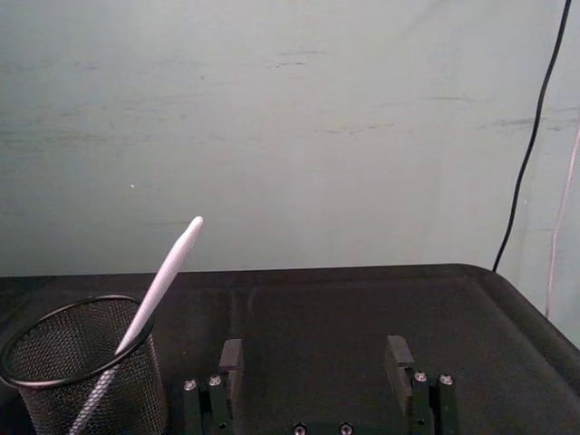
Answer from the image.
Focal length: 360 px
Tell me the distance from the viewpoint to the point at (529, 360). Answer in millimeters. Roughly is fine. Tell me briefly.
Around 340 mm.
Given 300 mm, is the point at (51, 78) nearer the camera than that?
no
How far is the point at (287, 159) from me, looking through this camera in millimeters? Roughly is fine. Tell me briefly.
739 mm, roughly.
